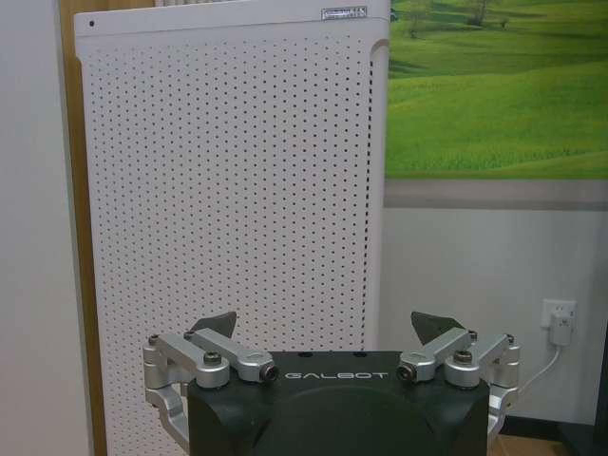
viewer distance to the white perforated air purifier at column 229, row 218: 65.1 cm
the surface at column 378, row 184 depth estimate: 60.9 cm
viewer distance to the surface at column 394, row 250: 113.1 cm
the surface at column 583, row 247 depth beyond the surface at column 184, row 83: 39.5 cm
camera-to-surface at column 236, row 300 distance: 67.0 cm
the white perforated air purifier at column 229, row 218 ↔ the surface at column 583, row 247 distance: 98.5 cm
